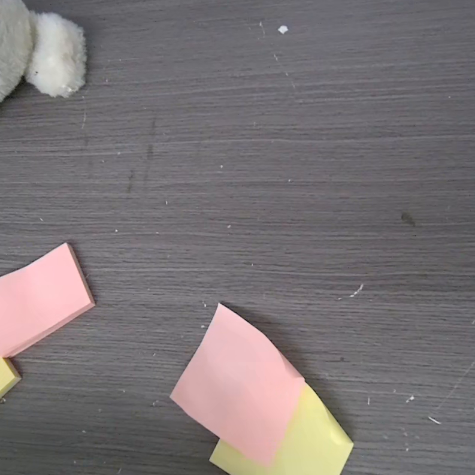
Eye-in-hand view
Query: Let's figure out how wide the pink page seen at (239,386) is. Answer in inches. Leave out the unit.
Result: 3.0
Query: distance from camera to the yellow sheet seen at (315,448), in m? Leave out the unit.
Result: 0.248
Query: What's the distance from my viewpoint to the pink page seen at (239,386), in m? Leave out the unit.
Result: 0.260
